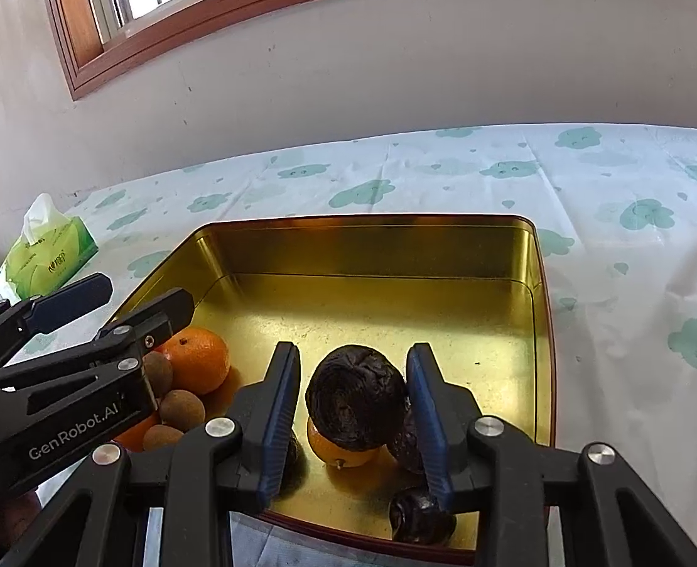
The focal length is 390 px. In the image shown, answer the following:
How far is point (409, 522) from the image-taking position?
0.115 m

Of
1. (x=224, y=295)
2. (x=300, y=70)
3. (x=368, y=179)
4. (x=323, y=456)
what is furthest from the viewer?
(x=300, y=70)

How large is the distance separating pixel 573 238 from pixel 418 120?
41.0 cm

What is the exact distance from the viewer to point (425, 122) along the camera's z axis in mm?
585

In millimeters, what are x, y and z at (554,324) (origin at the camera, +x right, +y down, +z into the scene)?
(117, 25, 199)

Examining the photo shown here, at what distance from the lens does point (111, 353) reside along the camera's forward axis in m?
0.123

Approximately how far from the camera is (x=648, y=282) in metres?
0.198

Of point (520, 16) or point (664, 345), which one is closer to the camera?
point (664, 345)

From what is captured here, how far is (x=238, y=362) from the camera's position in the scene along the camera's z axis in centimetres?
23.3

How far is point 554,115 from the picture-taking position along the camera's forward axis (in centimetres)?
51.4

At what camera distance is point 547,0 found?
0.403m

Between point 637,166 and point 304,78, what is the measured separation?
0.522 metres

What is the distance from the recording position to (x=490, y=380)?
18.4cm

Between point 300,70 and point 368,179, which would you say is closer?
point 368,179

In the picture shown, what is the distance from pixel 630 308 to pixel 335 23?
57.2 centimetres

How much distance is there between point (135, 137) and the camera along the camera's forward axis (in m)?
0.741

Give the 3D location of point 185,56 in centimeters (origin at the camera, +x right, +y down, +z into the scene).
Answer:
(-31.5, -42.7, 59.9)

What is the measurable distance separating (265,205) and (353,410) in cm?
33.7

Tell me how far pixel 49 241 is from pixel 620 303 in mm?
554

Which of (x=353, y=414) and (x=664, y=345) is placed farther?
(x=664, y=345)

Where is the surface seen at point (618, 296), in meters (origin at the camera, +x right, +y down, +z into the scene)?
(0.168, 0.011, 0.198)

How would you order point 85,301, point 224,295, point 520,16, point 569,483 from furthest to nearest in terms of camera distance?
point 520,16 → point 224,295 → point 85,301 → point 569,483

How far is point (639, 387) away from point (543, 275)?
0.270 ft
